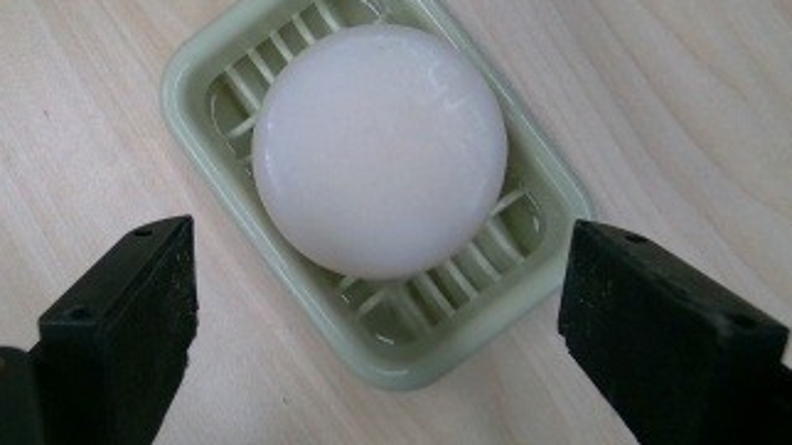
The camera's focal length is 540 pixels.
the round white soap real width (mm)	62
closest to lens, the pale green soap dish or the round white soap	round white soap
